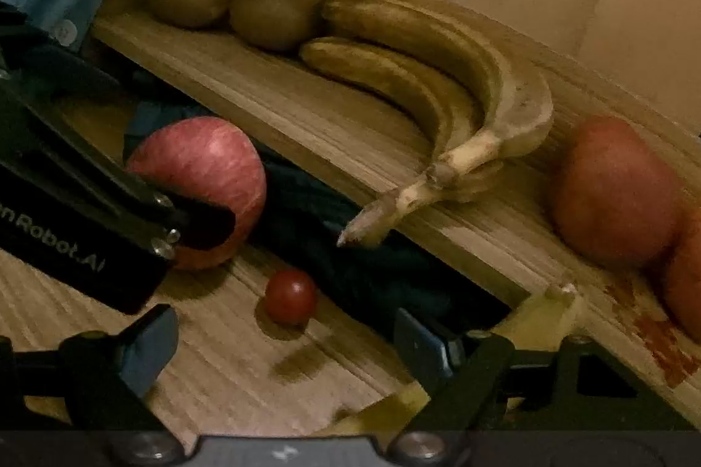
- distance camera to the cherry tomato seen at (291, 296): 199 mm.
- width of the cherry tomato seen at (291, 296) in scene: 23 mm.
